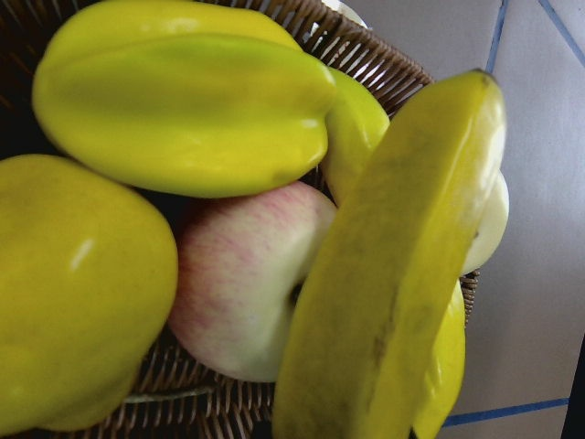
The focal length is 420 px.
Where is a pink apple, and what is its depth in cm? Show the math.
Position in the image: (249, 249)
Edges: (206, 364), (268, 191)
Span in the image = √((268 - 206)² + (364 - 191)²) = 184 px
True span ≈ 6.5 cm
Depth = focal length × true span / span in the image = 420 × 6.5 / 184 = 14.8 cm
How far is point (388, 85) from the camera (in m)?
0.222
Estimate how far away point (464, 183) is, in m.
0.116
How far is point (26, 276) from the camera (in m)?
0.098
